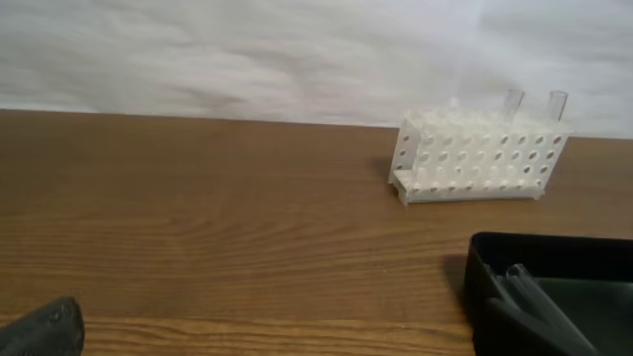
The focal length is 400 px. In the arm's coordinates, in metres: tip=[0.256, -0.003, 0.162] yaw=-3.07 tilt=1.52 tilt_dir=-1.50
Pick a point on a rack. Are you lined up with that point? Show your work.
Rack: at (482, 161)
Spot straight below the gripper: below the picture
Offset right in the picture ≈ 0.225 m
Offset up in the picture ≈ 0.334 m
Picture right, in the arm's axes = (cos(yaw), sin(yaw)) = (cos(-3.07), sin(-3.07)) = (-0.997, -0.072)
Picture up, in the arm's axes = (-sin(yaw), cos(yaw)) = (0.072, -0.997)
Move = offset right × picture right + offset up × picture up = 0.225 × (-0.997, -0.072) + 0.334 × (0.072, -0.997) = (-0.200, -0.349) m
Goal = tip + move = (0.256, -0.003) + (-0.200, -0.349) = (0.056, -0.352) m
Length of the move = √((-0.200)² + (-0.349)²) = 0.402 m
Lined up (within 0.02 m)? 0.402 ≥ 0.02, so no
